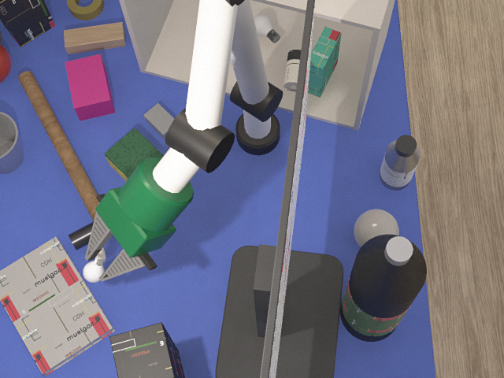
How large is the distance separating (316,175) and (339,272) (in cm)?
16.5

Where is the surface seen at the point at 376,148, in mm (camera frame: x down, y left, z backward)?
(-65, -199, -1310)

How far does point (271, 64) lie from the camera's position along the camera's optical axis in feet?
4.471

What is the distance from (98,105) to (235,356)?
45.5 centimetres

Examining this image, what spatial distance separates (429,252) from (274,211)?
0.973m

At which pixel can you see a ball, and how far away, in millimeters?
(374, 225), 1192 millimeters

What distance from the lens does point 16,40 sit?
54.14 inches

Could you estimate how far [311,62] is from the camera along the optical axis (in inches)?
49.37

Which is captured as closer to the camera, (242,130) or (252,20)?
(252,20)

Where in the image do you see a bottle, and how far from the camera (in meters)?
[399,163], 1.199 meters

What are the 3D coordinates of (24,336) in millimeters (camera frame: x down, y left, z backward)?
(215, 331, -1191)

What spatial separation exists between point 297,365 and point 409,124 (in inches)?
16.93

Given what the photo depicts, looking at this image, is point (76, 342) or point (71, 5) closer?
point (76, 342)

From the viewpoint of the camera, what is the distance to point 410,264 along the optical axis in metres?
0.949

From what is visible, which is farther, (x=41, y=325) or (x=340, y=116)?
(x=340, y=116)

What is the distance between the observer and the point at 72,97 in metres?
1.308

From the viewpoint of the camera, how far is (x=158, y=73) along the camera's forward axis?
1.362 metres

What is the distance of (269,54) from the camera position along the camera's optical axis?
53.91 inches

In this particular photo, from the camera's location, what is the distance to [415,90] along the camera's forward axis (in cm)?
231.6
